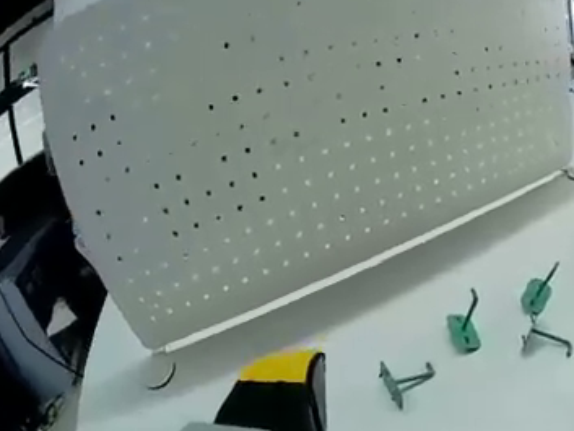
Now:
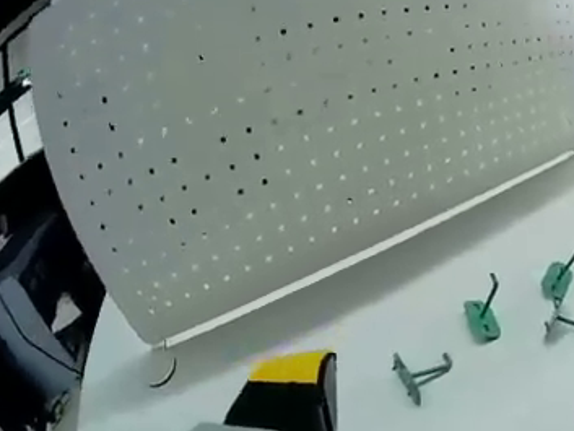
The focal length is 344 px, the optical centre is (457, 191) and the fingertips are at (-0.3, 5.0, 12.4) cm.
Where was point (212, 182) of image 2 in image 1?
[213, 198]
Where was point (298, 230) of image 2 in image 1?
[293, 245]
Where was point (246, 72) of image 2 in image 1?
[246, 95]
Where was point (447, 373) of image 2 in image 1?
[430, 380]
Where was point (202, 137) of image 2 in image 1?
[204, 155]
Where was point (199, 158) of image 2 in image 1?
[201, 175]
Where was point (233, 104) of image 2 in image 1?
[233, 125]
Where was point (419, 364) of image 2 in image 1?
[403, 371]
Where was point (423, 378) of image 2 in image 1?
[407, 384]
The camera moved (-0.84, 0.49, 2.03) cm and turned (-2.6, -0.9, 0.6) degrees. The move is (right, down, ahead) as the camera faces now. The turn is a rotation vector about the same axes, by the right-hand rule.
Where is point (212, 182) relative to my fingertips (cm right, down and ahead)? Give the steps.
Match in image 1: (213, 198)
Lens distortion: too large to triangulate
Estimated depth ≈ 25.4 cm
Right of the camera ≈ -22.2 cm
Down from the camera ≈ -0.8 cm
From the fingertips = (right, down, depth) - fingertips = (-22.2, -0.8, 25.4) - (-0.3, 5.0, 12.4) = (-21.9, -5.8, 13.0) cm
Would the fingertips close on that exact spot? no
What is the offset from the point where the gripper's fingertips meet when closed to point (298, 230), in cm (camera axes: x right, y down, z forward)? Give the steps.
Match in image 1: (293, 245)
Lens distortion: too large to triangulate
Estimated depth ≈ 32.1 cm
Right of the camera ≈ -16.1 cm
Down from the camera ≈ 3.9 cm
From the fingertips = (right, down, depth) - fingertips = (-16.1, 3.9, 32.1) - (-0.3, 5.0, 12.4) = (-15.8, -1.1, 19.7) cm
Would the fingertips close on that exact spot? no
